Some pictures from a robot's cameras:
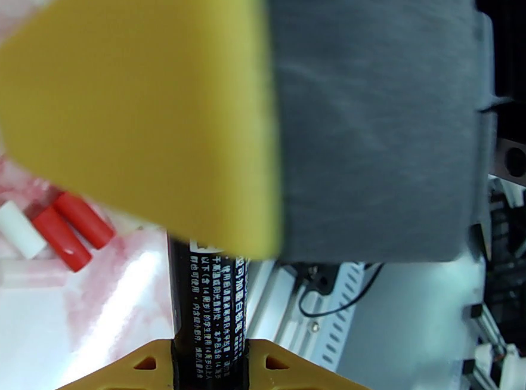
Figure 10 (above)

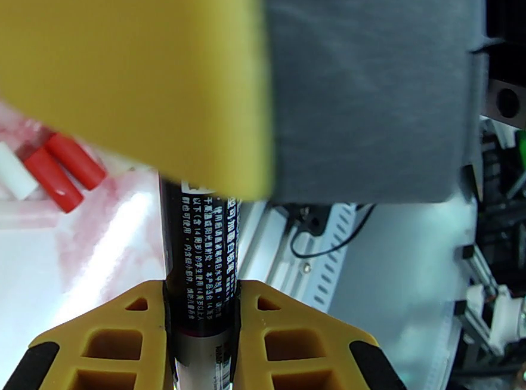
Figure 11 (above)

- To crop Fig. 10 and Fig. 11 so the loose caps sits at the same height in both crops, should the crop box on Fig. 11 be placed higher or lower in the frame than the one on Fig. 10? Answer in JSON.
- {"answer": "higher"}
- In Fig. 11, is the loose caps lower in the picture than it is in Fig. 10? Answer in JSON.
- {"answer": "no"}
